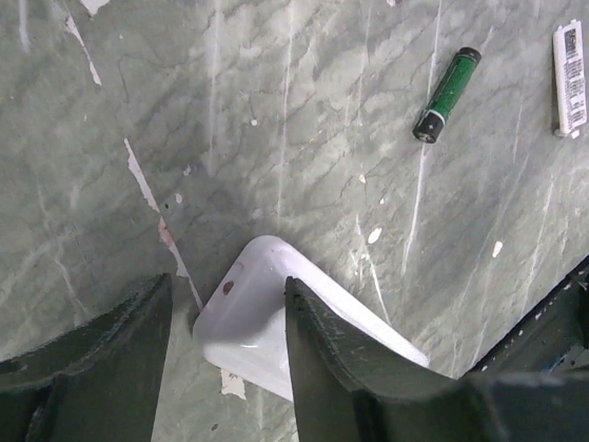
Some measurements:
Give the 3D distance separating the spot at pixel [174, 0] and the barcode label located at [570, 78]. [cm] 22.8
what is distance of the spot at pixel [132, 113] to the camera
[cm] 12.8
